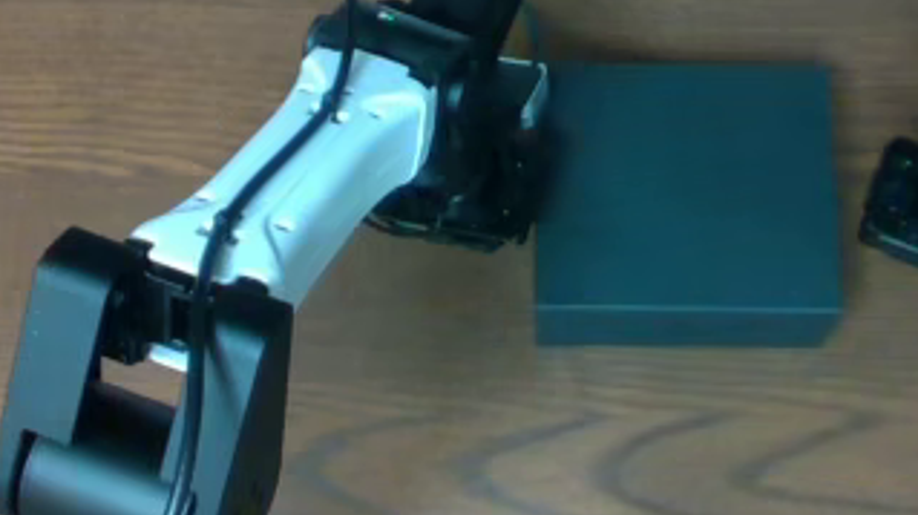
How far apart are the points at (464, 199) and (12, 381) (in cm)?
33.4
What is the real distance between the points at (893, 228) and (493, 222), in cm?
24.5
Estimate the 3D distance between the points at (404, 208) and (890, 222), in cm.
30.0
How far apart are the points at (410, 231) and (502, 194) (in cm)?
6.8
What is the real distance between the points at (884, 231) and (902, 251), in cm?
2.4
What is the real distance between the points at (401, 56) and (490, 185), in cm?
17.2
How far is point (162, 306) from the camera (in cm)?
50.2
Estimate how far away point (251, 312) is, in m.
0.48
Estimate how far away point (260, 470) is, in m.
0.51
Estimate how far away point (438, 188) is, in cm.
75.7
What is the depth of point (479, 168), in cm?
76.6
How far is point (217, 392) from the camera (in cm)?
47.2
